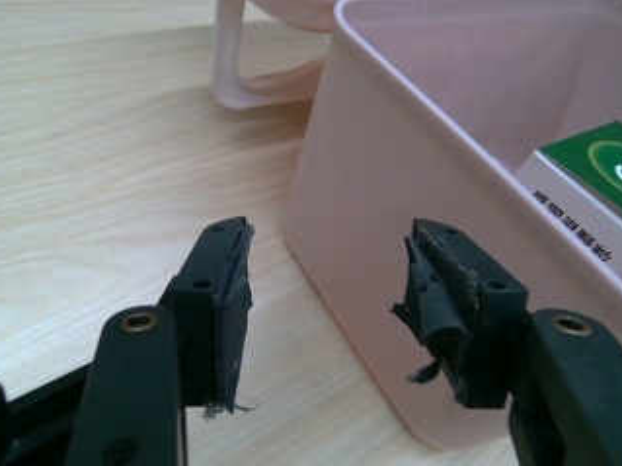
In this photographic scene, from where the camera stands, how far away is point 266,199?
0.855ft

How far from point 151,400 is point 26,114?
0.900ft

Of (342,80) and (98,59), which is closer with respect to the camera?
(342,80)

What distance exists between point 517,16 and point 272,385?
23.2 cm

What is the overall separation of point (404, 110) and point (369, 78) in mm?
19

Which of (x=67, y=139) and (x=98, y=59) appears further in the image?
(x=98, y=59)

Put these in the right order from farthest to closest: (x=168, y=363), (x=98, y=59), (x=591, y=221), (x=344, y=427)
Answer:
(x=98, y=59) → (x=591, y=221) → (x=344, y=427) → (x=168, y=363)

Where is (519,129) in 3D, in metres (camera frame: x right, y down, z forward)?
(0.151, -0.075, 0.311)

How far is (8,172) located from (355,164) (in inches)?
7.69

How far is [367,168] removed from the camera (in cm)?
16.0

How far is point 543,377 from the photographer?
6.5cm

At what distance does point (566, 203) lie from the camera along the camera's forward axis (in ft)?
0.704

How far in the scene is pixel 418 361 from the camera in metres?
0.171

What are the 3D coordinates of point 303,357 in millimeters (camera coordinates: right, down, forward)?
(-4, 60, 203)

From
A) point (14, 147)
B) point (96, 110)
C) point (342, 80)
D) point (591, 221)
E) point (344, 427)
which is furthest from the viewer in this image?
point (96, 110)

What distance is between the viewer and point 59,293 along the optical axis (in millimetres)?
193

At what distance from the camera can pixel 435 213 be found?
13.7 cm

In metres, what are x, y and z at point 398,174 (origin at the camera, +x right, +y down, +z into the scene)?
(0.030, -0.020, 0.145)

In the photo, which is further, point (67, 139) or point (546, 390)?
point (67, 139)

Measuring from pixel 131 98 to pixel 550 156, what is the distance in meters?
0.262

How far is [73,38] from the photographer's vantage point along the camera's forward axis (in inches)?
12.42

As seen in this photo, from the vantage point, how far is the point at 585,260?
3.98 inches

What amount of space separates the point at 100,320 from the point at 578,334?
187 mm
